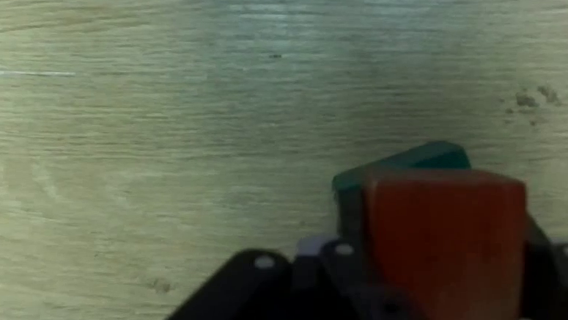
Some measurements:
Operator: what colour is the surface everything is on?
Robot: it's a light tan, wood-like colour.
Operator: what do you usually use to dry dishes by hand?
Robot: a tea towel
Operator: Taking the orange block near (x=450, y=249) as the closer one, how much farther is the spot at (x=296, y=180), in centimetres?
Robot: 10.0
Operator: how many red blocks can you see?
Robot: there's just one red block.
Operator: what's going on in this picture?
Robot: a dark gripper is at the bottom of the view by a couple of coloured blocks, over a light wood-grain surface.
